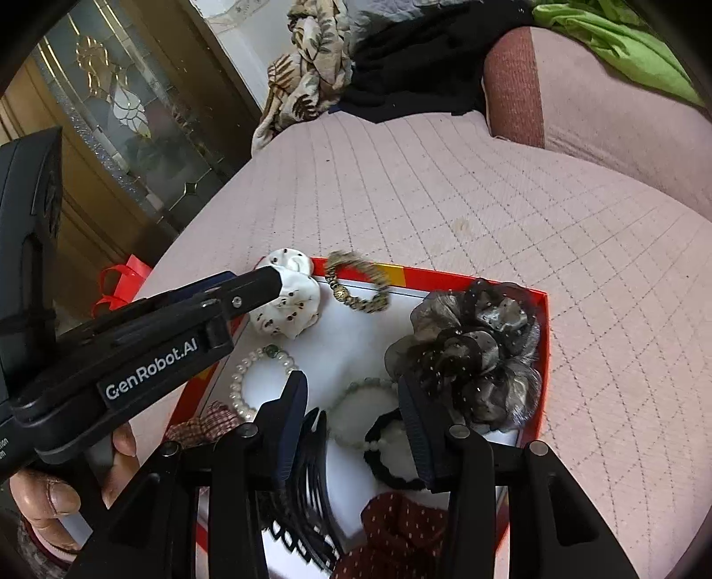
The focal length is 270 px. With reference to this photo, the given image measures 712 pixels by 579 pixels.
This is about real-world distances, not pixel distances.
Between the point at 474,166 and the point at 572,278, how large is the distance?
20.3 cm

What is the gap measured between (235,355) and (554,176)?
42.6 cm

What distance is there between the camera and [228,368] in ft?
0.786

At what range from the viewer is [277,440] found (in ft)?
0.237

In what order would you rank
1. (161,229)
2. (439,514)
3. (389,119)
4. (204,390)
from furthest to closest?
(161,229), (389,119), (204,390), (439,514)

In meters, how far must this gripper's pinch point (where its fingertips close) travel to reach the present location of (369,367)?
0.068

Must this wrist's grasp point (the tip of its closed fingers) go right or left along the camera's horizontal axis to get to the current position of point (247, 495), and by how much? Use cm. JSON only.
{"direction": "left", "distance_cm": 2.6}

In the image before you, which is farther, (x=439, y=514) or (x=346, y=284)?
(x=346, y=284)

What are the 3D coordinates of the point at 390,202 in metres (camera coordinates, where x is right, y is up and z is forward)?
(0.045, 0.123, 0.302)

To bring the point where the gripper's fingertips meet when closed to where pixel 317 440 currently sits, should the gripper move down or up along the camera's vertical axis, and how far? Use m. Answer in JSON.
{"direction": "down", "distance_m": 0.047}

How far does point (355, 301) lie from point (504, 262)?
0.136 m

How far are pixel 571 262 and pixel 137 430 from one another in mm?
518

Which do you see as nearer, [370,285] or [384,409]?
[384,409]

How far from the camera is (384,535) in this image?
103mm

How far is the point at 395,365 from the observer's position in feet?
0.533

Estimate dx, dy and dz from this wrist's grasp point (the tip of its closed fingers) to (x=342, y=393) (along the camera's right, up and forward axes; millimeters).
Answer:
(-8, -25, 63)

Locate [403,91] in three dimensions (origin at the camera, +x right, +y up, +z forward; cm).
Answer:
(10.2, 42.2, 40.3)

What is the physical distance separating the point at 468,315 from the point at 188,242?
0.519m

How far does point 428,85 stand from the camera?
1.224ft

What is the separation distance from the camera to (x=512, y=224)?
229 mm

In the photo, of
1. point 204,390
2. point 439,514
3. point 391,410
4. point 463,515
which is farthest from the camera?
point 204,390

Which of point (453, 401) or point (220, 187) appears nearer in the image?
point (453, 401)

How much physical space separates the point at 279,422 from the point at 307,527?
3.94 inches

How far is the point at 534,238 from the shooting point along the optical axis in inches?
8.35

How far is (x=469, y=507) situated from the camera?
0.151 feet

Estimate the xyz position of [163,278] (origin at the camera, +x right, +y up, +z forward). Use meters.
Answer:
(-0.360, 0.055, 0.431)

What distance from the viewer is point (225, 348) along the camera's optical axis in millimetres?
80
